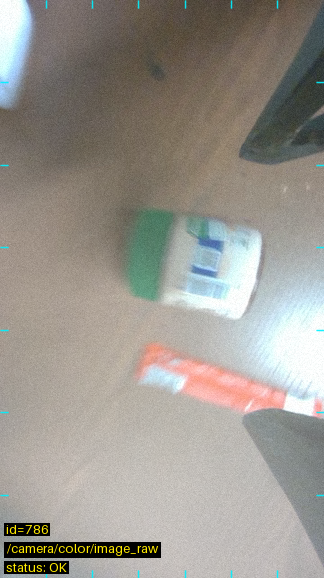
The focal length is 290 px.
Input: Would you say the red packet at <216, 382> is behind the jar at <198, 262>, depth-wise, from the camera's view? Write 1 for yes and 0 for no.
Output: 1
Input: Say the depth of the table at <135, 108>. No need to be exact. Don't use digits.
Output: Twenty-five centimetres
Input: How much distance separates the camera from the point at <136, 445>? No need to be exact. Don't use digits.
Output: Twenty-seven centimetres
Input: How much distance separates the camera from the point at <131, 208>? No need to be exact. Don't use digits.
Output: Twenty-five centimetres
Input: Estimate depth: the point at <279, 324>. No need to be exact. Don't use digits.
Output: Twenty-four centimetres
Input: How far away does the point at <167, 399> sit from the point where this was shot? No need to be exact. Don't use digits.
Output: Twenty-six centimetres
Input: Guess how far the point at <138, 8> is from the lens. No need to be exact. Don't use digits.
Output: Twenty-four centimetres
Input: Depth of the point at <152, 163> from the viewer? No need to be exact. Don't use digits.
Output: Twenty-five centimetres
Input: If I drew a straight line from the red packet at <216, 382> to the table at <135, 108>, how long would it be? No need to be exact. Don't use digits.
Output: Twenty-four centimetres
